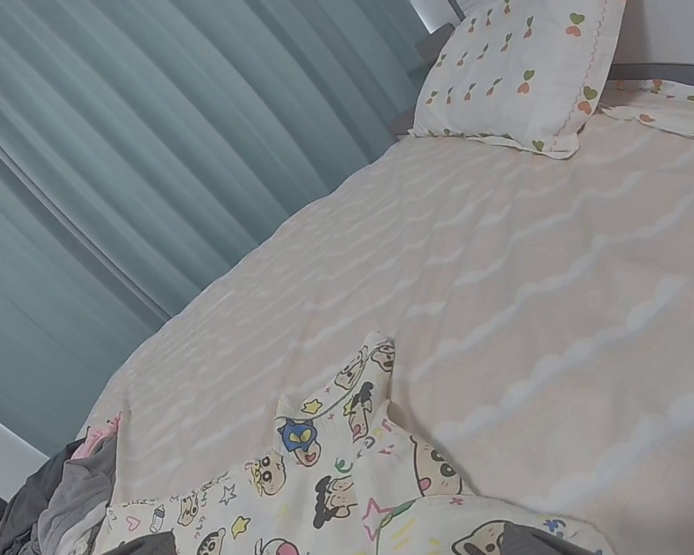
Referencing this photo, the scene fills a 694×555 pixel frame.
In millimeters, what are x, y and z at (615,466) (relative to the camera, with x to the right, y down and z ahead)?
(151, 94, 145)

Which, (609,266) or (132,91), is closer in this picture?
(609,266)

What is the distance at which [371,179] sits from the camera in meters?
0.97

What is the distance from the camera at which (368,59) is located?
1.37 meters

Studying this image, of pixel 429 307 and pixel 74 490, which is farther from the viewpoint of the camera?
pixel 74 490

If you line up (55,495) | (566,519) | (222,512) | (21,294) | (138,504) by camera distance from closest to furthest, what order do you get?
(566,519) < (222,512) < (138,504) < (55,495) < (21,294)

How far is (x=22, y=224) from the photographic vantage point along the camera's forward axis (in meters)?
1.29

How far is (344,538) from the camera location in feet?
0.65

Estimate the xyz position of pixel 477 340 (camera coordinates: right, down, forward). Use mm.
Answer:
(111, 50, 286)

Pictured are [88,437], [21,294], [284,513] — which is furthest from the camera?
[21,294]

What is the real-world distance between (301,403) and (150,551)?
0.980ft

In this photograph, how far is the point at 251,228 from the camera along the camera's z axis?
153.3cm

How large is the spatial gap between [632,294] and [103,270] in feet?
6.00

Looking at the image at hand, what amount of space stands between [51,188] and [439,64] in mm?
1592

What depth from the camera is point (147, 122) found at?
4.246 feet

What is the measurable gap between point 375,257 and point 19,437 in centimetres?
276.0

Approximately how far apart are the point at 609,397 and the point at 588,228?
0.19 m

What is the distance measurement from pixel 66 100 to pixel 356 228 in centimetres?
143.3

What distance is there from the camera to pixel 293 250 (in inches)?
35.04

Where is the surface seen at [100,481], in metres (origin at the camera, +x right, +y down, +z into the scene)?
(-0.461, 0.354, 0.481)

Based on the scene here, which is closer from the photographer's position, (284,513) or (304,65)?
(284,513)

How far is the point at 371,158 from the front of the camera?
1526mm

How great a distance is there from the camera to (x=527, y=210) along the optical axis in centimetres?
39.0
